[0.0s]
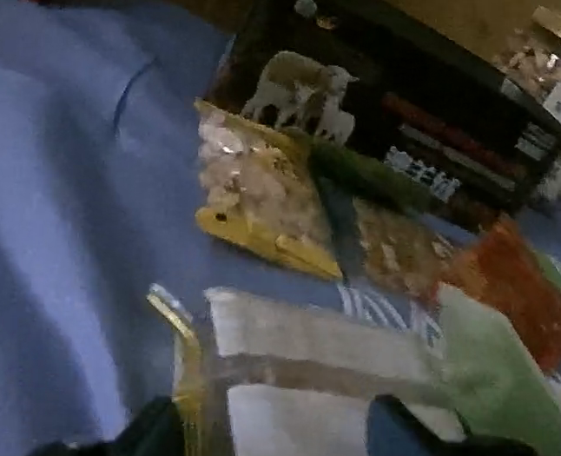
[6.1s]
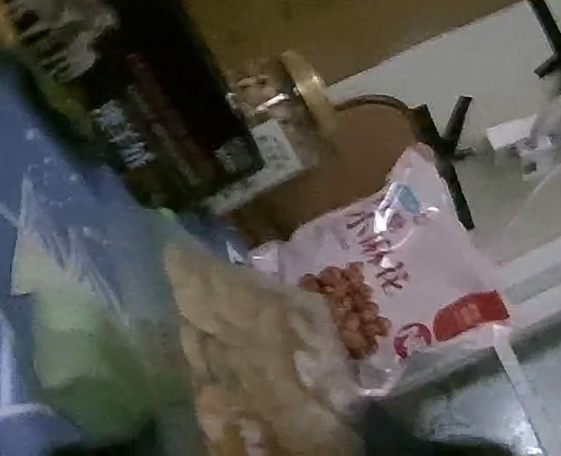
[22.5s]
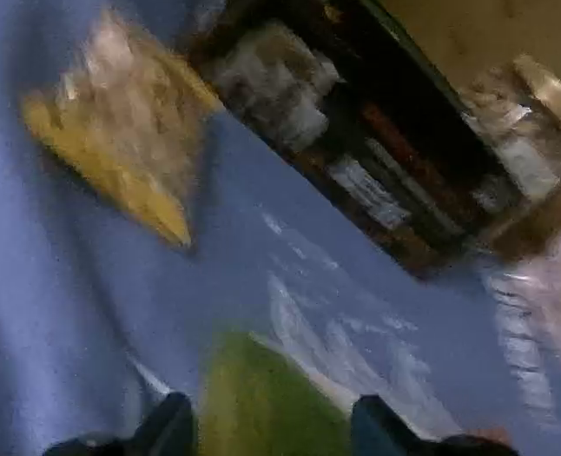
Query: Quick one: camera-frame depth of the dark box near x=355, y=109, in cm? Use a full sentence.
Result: From the lens, the dark box near x=355, y=109 is about 31.0 centimeters away.
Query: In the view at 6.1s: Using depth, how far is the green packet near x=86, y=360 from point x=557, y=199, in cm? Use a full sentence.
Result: Going straight from the green packet near x=86, y=360 to point x=557, y=199 covers 76.5 centimeters.
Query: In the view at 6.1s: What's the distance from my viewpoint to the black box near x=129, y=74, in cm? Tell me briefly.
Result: The depth of the black box near x=129, y=74 is 35.0 centimeters.
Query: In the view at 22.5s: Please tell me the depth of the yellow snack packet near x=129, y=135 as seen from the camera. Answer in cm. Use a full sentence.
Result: The distance from the camera to the yellow snack packet near x=129, y=135 comes out to 19.2 centimeters.
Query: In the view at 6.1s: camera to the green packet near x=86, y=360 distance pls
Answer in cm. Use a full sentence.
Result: The range from the camera to the green packet near x=86, y=360 is 20.5 centimeters.
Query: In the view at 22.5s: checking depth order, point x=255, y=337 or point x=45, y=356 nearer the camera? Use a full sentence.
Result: Comparing point x=255, y=337 with point x=45, y=356, the nearer to the camera is point x=45, y=356.
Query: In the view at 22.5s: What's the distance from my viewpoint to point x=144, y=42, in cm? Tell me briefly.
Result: The distance between the lens and point x=144, y=42 is 23.4 centimeters.
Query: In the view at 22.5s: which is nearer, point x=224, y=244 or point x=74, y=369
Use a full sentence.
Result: In the comparison between point x=224, y=244 and point x=74, y=369, the closer to the camera is point x=74, y=369.
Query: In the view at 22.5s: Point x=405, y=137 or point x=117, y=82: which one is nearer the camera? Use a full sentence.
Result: Out of point x=405, y=137 and point x=117, y=82, closest to the camera is point x=117, y=82.
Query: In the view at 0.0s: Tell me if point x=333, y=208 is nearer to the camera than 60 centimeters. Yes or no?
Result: Yes
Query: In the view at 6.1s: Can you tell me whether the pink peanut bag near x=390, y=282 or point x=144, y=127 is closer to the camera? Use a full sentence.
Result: Measured from the camera, the closer of the pink peanut bag near x=390, y=282 and point x=144, y=127 is point x=144, y=127.
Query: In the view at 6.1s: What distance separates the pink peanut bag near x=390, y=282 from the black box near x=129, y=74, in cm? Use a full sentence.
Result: Measured in 3D, the distance from the pink peanut bag near x=390, y=282 to the black box near x=129, y=74 is 38.1 centimeters.
